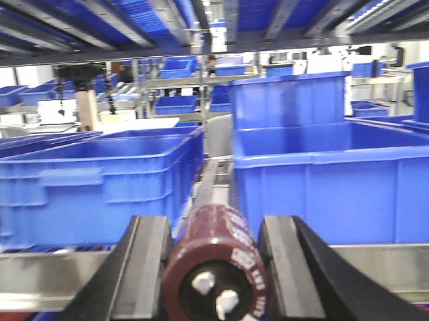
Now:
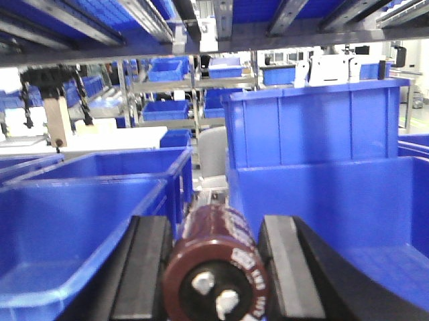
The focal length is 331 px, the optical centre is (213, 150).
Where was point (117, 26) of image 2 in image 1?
[151, 33]
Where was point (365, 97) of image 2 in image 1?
[324, 83]
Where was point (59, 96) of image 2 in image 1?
[90, 89]
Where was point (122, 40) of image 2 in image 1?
[154, 43]
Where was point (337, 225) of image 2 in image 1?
hidden
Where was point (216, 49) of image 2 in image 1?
[224, 50]
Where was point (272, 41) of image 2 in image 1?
[267, 44]
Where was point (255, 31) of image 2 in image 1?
[254, 36]
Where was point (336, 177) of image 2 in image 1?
[304, 137]
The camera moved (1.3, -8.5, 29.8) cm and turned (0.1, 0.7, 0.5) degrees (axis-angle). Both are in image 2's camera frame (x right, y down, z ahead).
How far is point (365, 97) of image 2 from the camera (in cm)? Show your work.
In image 1: (324, 83)
Lens distortion: small
With the camera's turn undone = (324, 83) rotated by (-0.1, -0.7, -0.5) degrees = (319, 83)
Disparity in x = 319 − 365 = -46 px
Pixels from centre = 319 − 213 = 106 px
Depth = (focal length × move right − pixels from centre × move ahead) / disparity = (331 × 1.3 − 106 × 29.8) / (-46) = (430.3 − 3158.8) / (-46) = -2728.5 / (-46) = 59.3 cm
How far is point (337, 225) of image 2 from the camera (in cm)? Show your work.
In image 1: hidden, so can't triangulate
Estimated depth ≈ 60.3 cm
